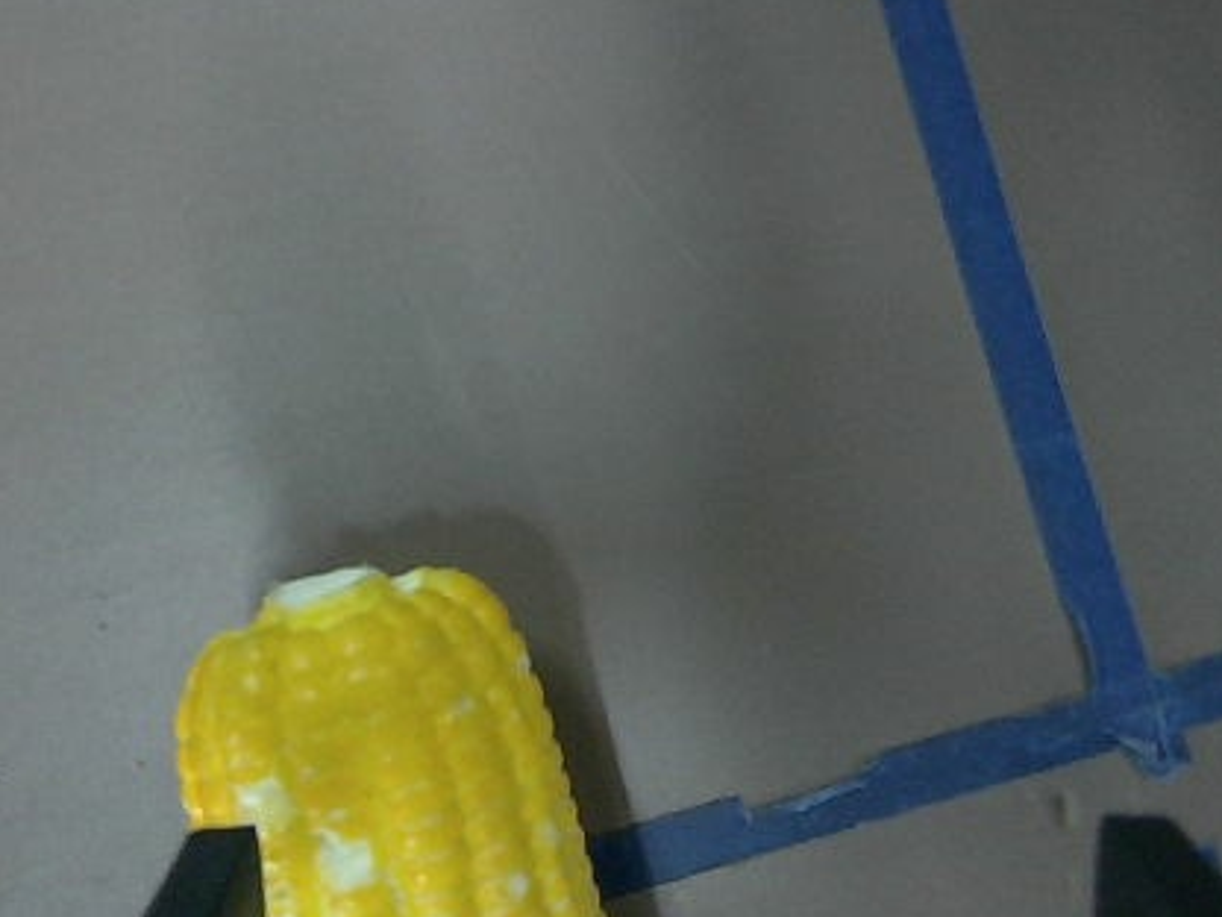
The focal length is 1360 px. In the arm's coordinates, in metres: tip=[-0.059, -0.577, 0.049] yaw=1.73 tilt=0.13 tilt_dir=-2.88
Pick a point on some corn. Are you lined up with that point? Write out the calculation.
Corn: pixel (368, 727)
Going straight down, the gripper lands at: (647, 740)
Gap right in the picture ~ -0.038 m
Gap up in the picture ~ 0.012 m
Picture right, in the arm's axes = (cos(yaw), sin(yaw)) = (cos(1.73), sin(1.73)) = (-0.159, 0.987)
Picture up, in the arm's axes = (-sin(yaw), cos(yaw)) = (-0.987, -0.159)
Move = gap right * picture right + gap up * picture up = -0.038 * (-0.159, 0.987) + 0.012 * (-0.987, -0.159) = (-0.006, -0.039) m
Target = tip + move = (-0.059, -0.577) + (-0.006, -0.039) = (-0.065, -0.616) m
Distance to move = sqrt((-0.006)**2 + (-0.039)**2) = 0.039 m
Lined up (within 0.02 m)? 0.039 >= 0.02, so no
